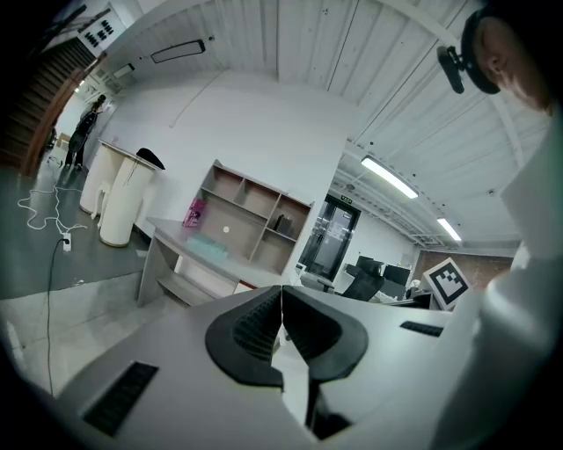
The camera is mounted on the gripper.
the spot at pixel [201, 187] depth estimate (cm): 96.2
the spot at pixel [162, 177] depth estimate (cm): 109.6
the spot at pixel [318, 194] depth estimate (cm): 112.2
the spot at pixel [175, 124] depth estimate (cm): 114.9
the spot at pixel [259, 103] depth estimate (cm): 118.8
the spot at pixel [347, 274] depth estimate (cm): 331.6
